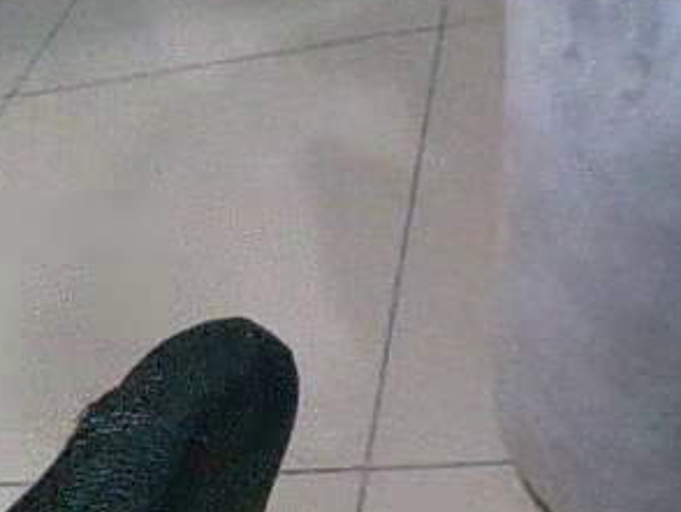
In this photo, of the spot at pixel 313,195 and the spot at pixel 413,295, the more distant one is the spot at pixel 313,195.
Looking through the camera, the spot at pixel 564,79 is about 16 in away.
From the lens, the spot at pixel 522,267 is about 19 in away.
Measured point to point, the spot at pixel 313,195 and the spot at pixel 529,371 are 16 in apart.
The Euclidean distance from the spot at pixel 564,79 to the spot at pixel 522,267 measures 5 in.
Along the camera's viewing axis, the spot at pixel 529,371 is 21 in out.
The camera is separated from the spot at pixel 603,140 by 15 in.
